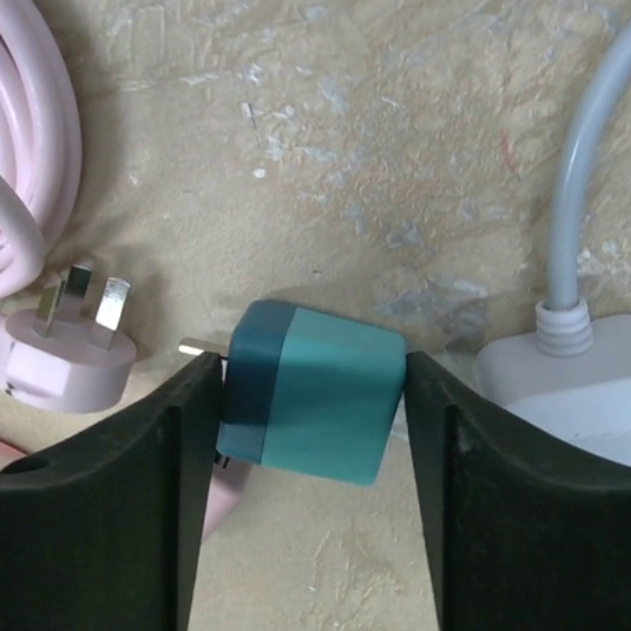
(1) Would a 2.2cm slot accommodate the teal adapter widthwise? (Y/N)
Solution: N
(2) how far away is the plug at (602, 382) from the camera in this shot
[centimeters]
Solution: 12.1
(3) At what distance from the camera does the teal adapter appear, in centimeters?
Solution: 13.8
